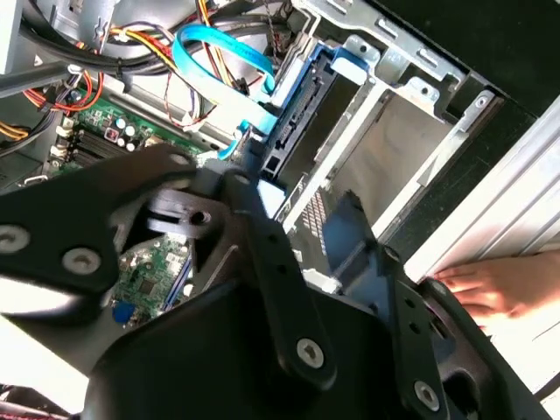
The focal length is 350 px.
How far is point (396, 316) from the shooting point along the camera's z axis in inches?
3.43

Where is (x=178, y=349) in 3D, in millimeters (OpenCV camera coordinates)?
(-18, 25, 61)

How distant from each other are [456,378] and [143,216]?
0.099 meters

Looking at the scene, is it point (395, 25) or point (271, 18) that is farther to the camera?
point (271, 18)

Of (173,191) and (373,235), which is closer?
(173,191)

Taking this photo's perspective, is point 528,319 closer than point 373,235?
No

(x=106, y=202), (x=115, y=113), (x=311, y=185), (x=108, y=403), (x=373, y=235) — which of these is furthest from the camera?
(x=115, y=113)

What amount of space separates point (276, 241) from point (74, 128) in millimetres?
295

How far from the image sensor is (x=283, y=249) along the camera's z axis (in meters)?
0.090

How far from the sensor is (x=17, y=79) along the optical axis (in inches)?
8.55

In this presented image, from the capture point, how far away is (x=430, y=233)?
0.597ft

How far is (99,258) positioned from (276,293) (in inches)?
1.41

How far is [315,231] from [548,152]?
0.893 ft

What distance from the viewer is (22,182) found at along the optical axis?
0.309 metres

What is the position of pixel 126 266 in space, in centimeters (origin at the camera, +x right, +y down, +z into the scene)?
(-17.1, 6.5, 38.5)

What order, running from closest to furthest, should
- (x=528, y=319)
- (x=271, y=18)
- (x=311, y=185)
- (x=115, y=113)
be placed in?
(x=311, y=185) < (x=271, y=18) < (x=115, y=113) < (x=528, y=319)

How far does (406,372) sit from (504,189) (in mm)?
372

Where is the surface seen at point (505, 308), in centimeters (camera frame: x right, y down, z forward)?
(24.2, 10.7, 36.6)

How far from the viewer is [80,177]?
0.082 meters

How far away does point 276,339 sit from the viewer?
0.209ft

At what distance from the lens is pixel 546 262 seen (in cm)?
39.5

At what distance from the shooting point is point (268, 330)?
0.067 meters

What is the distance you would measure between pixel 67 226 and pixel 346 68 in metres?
0.129
